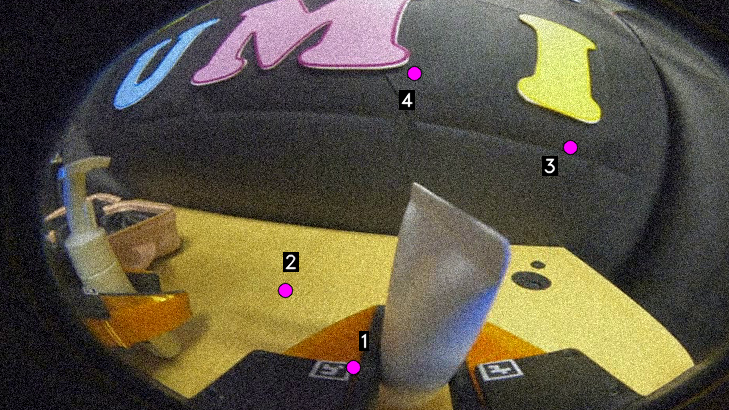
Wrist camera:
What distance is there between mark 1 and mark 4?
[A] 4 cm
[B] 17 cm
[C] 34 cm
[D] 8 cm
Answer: [C]
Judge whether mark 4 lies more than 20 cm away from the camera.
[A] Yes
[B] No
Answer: [A]
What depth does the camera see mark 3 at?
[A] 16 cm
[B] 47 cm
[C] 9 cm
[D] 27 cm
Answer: [D]
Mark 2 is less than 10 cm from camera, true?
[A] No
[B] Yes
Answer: [A]
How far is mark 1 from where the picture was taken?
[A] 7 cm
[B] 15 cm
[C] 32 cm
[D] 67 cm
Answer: [A]
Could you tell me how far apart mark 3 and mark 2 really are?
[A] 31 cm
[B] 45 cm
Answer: [B]
